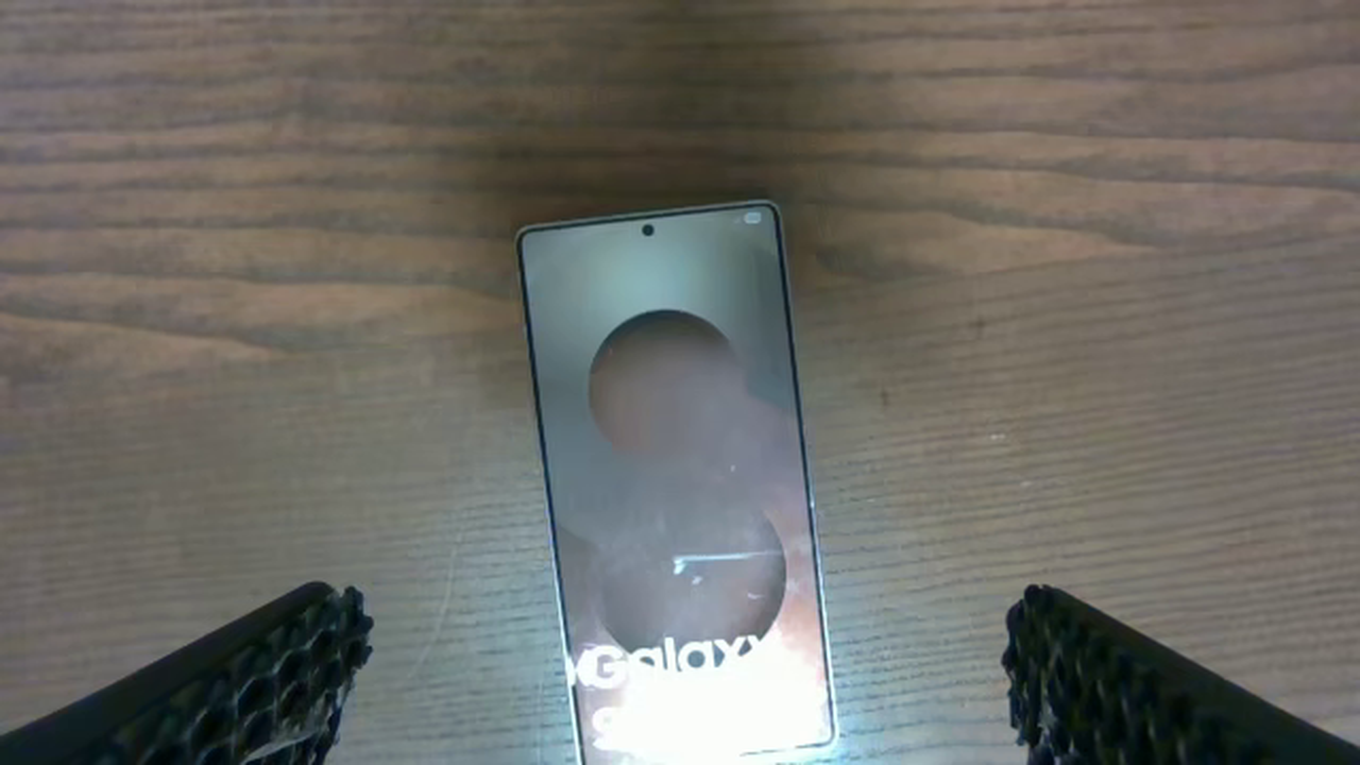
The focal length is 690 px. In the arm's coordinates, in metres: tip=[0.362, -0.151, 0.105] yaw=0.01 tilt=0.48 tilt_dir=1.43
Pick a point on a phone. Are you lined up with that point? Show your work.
Phone: at (659, 328)
Going straight down, the gripper lands at: (653, 509)
Offset right in the image ≈ 0.002 m
Offset up in the image ≈ 0.051 m
Image right, in the arm's axes = (cos(yaw), sin(yaw)) = (cos(0.01), sin(0.01)) = (1.000, 0.010)
Image up, in the arm's axes = (-sin(yaw), cos(yaw)) = (-0.010, 1.000)
Move = offset right × image right + offset up × image up = 0.002 × (1.000, 0.010) + 0.051 × (-0.010, 1.000) = (0.001, 0.051) m
New position = tip + move = (0.362, -0.151) + (0.001, 0.051) = (0.363, -0.100) m
Distance to move = √(0.001² + 0.051²) = 0.051 m
Lined up (within 0.02 m)? 0.051 ≥ 0.02, so no
